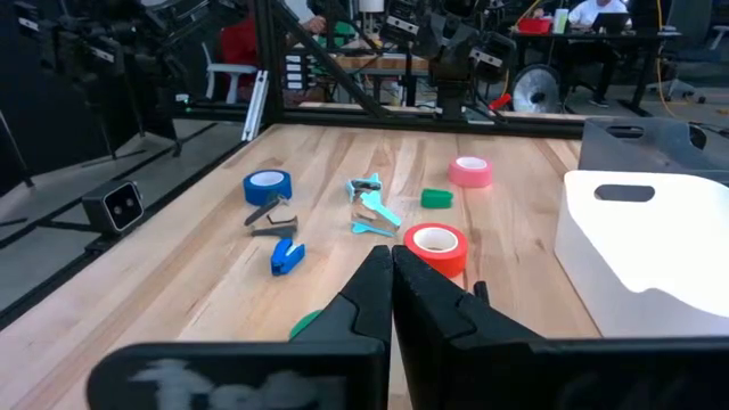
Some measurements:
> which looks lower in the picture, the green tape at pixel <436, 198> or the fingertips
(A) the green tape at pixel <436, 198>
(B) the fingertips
B
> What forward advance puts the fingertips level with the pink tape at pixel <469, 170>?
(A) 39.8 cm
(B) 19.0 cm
A
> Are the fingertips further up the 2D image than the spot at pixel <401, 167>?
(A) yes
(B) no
B
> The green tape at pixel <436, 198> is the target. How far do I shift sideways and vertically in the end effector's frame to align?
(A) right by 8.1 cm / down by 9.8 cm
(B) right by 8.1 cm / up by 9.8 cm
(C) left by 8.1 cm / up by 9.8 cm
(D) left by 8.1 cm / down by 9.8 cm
A
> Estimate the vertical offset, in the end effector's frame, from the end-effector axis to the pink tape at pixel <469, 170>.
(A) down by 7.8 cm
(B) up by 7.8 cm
A
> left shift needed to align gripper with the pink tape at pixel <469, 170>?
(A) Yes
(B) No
B
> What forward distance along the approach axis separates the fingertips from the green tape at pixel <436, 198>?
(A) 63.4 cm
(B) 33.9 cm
B
